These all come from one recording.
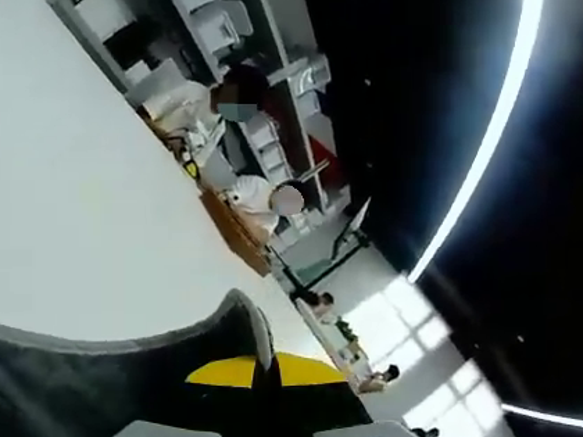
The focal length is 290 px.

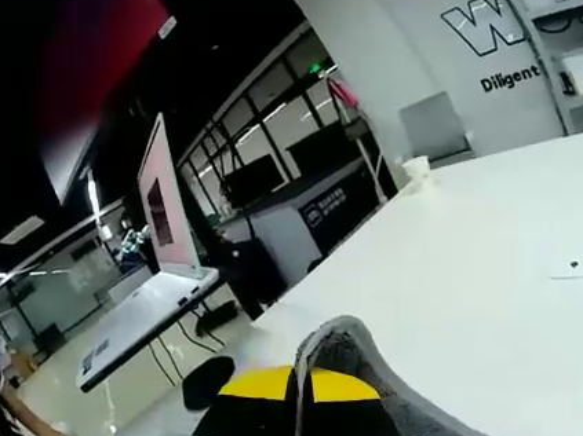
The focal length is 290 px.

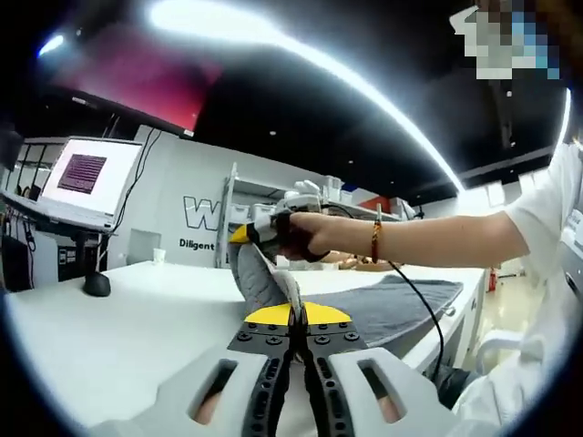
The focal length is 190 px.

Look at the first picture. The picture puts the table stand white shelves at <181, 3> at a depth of 4.5 ft.
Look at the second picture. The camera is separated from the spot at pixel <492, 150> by 6.5 ft.
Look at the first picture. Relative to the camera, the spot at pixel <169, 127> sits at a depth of 3.8 ft.
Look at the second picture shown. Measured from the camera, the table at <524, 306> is 0.7 ft away.
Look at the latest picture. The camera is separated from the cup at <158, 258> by 2.5 ft.
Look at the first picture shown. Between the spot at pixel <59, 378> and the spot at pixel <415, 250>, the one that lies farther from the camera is the spot at pixel <415, 250>.
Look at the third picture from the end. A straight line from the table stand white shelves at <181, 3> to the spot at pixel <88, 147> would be 5.6 ft long.
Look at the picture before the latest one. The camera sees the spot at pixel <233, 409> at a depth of 0.2 ft.
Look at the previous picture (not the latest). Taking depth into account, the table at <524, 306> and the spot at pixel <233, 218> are 9.4 ft apart.
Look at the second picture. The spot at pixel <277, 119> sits 13.6 ft from the camera.
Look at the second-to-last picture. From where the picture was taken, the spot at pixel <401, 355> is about 0.8 ft away.
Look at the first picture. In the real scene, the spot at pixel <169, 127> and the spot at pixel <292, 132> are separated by 7.3 ft, point to point.
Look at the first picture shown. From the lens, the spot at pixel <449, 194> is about 10.2 ft away.
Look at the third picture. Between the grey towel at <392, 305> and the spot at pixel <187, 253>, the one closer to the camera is the grey towel at <392, 305>.
